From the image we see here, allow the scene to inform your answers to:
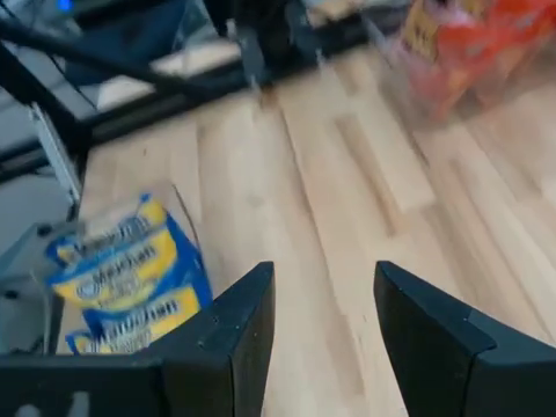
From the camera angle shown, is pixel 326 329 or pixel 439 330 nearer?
pixel 439 330

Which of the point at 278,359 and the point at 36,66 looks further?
the point at 36,66

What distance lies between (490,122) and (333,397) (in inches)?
14.01

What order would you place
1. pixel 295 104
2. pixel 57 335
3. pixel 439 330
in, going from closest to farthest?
pixel 439 330 → pixel 57 335 → pixel 295 104

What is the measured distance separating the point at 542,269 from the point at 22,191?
2439 mm

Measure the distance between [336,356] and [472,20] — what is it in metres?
0.384

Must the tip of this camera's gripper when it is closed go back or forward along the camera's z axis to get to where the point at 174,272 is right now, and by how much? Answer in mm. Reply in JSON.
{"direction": "forward", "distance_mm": 254}

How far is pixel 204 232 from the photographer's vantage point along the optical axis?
1.564 ft

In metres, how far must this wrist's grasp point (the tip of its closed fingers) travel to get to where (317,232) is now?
0.319

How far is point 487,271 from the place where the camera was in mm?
345

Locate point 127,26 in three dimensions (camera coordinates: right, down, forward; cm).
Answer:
(-61.3, -74.8, 155.6)

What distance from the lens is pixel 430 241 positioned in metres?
0.378

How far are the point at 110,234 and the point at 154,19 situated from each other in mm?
1436

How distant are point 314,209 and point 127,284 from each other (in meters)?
0.216

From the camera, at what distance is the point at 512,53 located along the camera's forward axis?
0.411 m

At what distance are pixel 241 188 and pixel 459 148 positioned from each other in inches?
10.72

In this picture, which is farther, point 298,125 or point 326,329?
point 298,125

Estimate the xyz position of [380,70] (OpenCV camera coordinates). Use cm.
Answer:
(15.1, -20.3, 54.3)

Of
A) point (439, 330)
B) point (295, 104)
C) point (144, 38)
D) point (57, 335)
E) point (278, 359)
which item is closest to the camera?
point (439, 330)

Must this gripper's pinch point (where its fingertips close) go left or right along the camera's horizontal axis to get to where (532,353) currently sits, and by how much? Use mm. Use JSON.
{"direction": "right", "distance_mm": 24}

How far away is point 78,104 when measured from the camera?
66.4cm

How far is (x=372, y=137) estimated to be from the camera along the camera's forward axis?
1.567ft

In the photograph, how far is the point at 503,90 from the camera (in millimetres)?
447

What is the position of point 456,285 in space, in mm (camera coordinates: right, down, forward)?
(170, 73, 346)

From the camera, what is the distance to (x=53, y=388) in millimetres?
35

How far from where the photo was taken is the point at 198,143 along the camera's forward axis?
0.576m

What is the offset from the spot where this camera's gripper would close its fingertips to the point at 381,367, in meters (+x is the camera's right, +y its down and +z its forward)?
(0.078, 0.123, 0.220)
